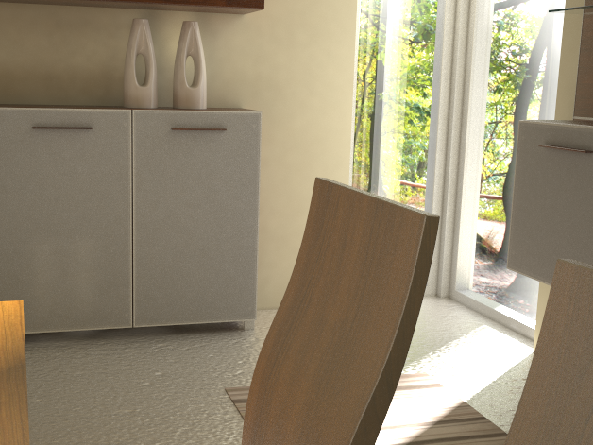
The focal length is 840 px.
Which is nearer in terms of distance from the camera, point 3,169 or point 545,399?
point 545,399

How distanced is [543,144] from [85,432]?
6.13 ft

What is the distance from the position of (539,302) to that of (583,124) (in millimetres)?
1060

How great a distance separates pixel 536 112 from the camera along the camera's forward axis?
3898 millimetres

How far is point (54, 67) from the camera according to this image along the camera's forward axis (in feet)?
12.3

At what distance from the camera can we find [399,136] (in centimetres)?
448

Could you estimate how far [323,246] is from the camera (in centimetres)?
117

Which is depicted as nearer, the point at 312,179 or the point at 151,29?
the point at 151,29

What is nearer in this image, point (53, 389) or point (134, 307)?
point (53, 389)

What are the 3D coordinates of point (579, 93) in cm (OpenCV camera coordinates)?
(112, -51, 336)

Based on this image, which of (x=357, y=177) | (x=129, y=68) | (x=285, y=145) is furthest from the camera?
(x=357, y=177)

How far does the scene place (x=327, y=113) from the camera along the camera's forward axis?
13.8ft

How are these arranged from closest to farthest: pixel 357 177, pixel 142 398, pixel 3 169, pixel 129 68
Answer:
pixel 142 398
pixel 3 169
pixel 129 68
pixel 357 177

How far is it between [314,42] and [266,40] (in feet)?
0.80

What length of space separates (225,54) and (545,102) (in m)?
1.49

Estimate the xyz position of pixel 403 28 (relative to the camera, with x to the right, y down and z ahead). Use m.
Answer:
(0.55, -1.00, 4.39)

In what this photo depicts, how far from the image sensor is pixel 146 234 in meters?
3.67

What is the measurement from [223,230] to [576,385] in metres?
3.17

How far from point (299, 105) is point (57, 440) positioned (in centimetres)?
212

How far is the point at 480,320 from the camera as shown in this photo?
422cm

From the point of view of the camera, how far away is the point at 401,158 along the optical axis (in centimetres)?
451

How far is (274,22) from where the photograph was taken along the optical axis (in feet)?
13.3

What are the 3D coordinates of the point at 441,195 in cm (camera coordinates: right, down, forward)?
(79, -15, 460)
